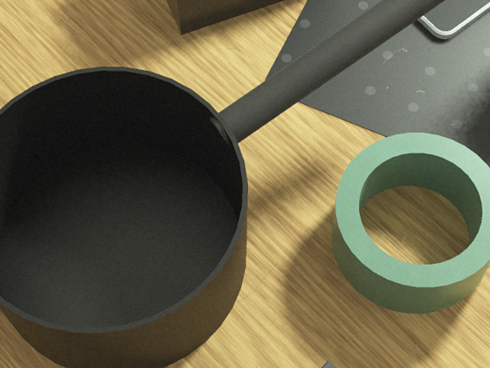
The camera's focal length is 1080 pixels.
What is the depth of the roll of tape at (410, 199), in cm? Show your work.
Actual size ≈ 11.4 cm
Edges: (410, 133), (410, 313)
Size in the image = 313 − 133 = 180 px
Depth = focal length × actual size ÷ size in the image = 1080 × 11.4 ÷ 180 = 68.4 cm
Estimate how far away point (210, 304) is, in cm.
63.2
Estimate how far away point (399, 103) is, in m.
0.753
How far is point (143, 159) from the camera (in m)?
0.735
